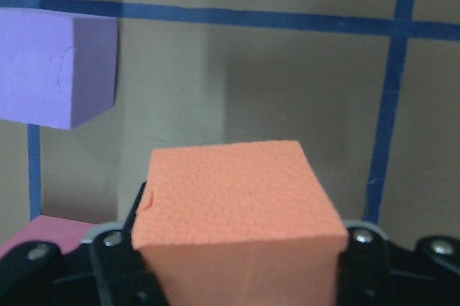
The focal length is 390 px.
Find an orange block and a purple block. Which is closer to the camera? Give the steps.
Orange block: at (238, 227), depth ≈ 10.5 cm
Purple block: at (47, 63), depth ≈ 21.0 cm
Compare the depths: 10.5 < 21.0
Answer: orange block
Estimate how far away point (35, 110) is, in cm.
21.6
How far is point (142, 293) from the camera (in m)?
0.081
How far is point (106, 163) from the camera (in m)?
0.282
